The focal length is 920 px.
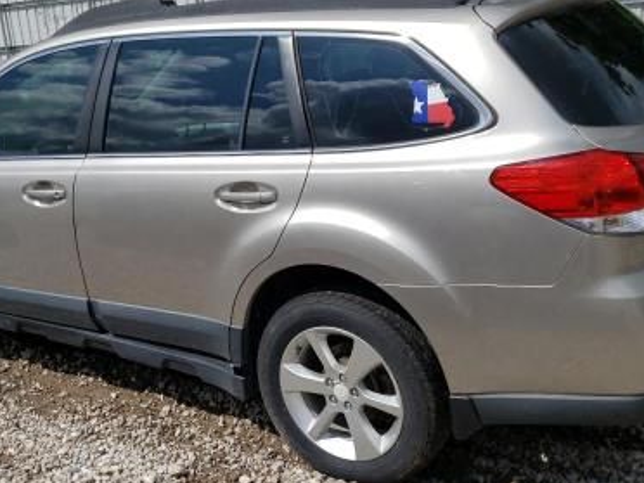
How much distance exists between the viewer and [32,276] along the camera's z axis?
4192mm

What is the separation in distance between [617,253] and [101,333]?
7.57 feet

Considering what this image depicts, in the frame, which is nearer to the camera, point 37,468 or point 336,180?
point 336,180

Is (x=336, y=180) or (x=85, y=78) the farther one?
(x=85, y=78)

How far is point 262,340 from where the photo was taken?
11.4 ft

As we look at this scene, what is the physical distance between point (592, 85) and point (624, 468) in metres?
1.43

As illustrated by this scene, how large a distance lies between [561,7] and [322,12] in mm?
863

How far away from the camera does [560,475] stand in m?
3.48

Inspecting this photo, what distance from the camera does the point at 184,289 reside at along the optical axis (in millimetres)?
3661

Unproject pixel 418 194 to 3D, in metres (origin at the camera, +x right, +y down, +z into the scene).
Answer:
(0.31, -0.15, 3.00)

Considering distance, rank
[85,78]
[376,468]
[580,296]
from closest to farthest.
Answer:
[580,296] → [376,468] → [85,78]

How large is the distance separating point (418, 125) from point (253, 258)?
781mm

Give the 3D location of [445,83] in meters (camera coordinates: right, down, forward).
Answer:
(0.41, -0.52, 3.06)

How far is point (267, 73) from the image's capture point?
346 cm

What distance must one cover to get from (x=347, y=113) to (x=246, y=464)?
1498 millimetres

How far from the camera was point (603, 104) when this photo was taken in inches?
119

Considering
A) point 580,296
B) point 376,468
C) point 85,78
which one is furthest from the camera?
point 85,78

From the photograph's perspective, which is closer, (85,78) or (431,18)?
(431,18)

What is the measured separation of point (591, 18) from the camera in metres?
3.45

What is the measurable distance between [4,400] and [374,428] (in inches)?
81.8

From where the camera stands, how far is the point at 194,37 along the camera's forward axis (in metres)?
3.70

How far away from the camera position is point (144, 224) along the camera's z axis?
3.67m

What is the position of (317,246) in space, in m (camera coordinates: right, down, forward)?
(-0.02, 0.02, 3.19)
